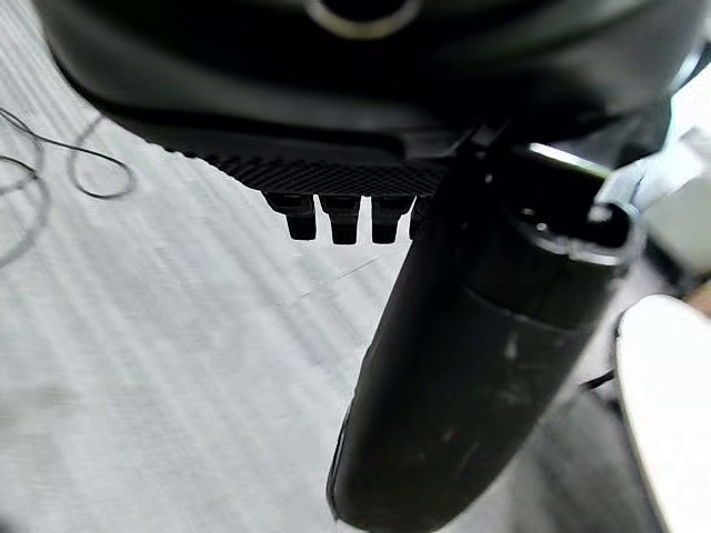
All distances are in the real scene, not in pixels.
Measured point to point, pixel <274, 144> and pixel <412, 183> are 1.0 inches apart.
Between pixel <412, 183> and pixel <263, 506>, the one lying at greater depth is pixel <263, 506>.
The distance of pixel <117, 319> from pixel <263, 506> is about 16.7 inches.
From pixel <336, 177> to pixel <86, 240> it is 32.8 inches.
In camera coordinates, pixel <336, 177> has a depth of 2.7 inches.
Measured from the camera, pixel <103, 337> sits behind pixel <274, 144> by 21.4 inches.
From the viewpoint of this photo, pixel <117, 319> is 24.4 inches away.
